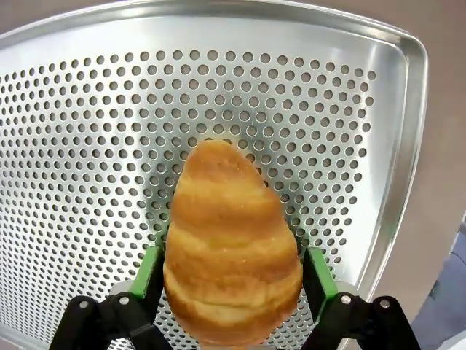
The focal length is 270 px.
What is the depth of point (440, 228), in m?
0.150
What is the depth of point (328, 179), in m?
0.135
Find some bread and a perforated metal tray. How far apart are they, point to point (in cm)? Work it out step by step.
Bread: at (234, 273), depth ≈ 10.1 cm
Perforated metal tray: at (112, 89), depth ≈ 11.8 cm
Gap across the image ≈ 10.3 cm
Depth gap = 11.8 - 10.1 = 1.7 cm
Total distance = √(gap across the image² + depth gap²) = √(10.3² + 1.7²) = 10.4 cm
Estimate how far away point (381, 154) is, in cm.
13.1
